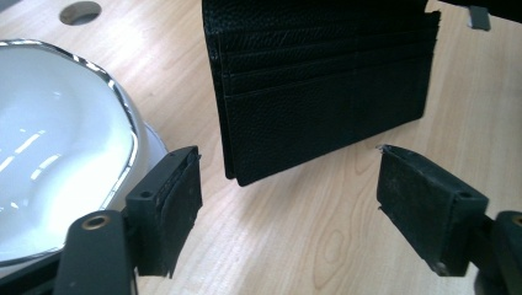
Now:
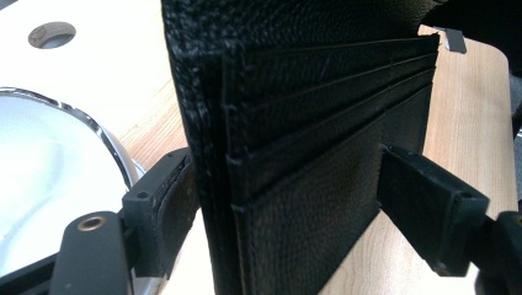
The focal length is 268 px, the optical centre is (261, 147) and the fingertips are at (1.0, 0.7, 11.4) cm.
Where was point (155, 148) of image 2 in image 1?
[168, 114]
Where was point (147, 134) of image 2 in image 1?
[161, 102]
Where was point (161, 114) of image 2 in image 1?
[175, 84]
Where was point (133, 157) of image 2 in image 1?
[146, 121]
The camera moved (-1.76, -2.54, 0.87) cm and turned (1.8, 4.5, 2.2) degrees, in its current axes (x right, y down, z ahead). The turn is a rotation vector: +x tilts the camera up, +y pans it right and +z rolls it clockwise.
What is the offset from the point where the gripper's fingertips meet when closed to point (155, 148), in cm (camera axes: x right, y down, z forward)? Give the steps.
Same point in image 1: (168, 114)
Lens distortion: small
Corrected for the turn = (168, 114) rotated by (-1.8, -4.5, -2.2) degrees = (143, 126)
Shift in y = 126 - 148 = -22 px
Pixels from centre = 126 - 147 = -21 px
Depth = (focal length * move down - pixels from centre * move ahead) / shift = (268 * (-2.54) - (-21) * 0.87) / (-22) = (-680.72 - (-18.27)) / (-22) = -662.45 / (-22) = 30.1 cm
Right of the camera = (x - centre x) * depth / focal length = (155 - 261) * 30.1 / 268 = -11.9 cm
Down from the camera = (y - centre y) * depth / focal length = (148 - 147) * 30.1 / 268 = 0.1 cm
From the fingertips = (right, down, depth) - fingertips = (-11.9, 0.1, 30.1) - (1.0, 0.7, 11.4) = (-12.9, -0.6, 18.7) cm
Between the fingers? no
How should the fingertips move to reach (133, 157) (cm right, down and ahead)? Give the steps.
Same point in image 1: (146, 121)
Lens distortion: small
Corrected for the turn = (146, 121) rotated by (-1.8, -4.5, -2.2) degrees = (120, 134)
Shift in y = 134 - 157 = -23 px
Pixels from centre = 134 - 147 = -13 px
Depth = (focal length * move down - pixels from centre * move ahead) / shift = (268 * (-2.54) - (-13) * 0.87) / (-23) = (-680.72 - (-11.31)) / (-23) = -669.41 / (-23) = 29.1 cm
Right of the camera = (x - centre x) * depth / focal length = (133 - 261) * 29.1 / 268 = -13.9 cm
Down from the camera = (y - centre y) * depth / focal length = (157 - 147) * 29.1 / 268 = 1.1 cm
From the fingertips = (right, down, depth) - fingertips = (-13.9, 1.1, 29.1) - (1.0, 0.7, 11.4) = (-14.9, 0.4, 17.7) cm
Between the fingers? no
